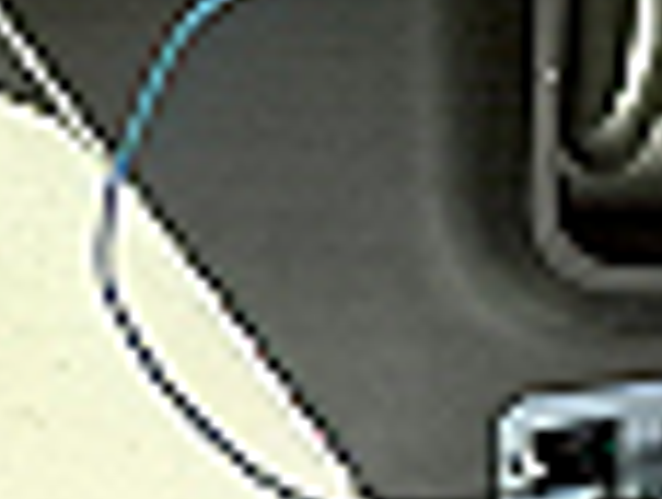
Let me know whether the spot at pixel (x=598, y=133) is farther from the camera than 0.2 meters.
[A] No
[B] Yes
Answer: [B]
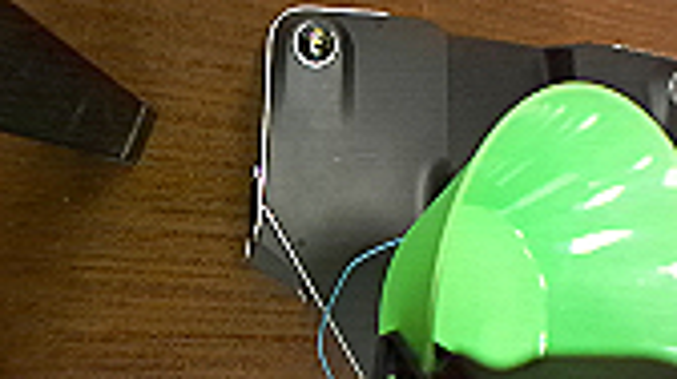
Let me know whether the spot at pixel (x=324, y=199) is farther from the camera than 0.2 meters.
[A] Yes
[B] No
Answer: [A]
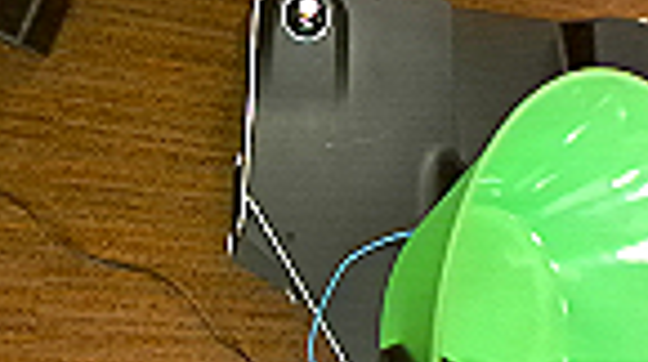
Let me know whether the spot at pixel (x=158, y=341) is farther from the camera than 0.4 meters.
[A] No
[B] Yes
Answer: [B]
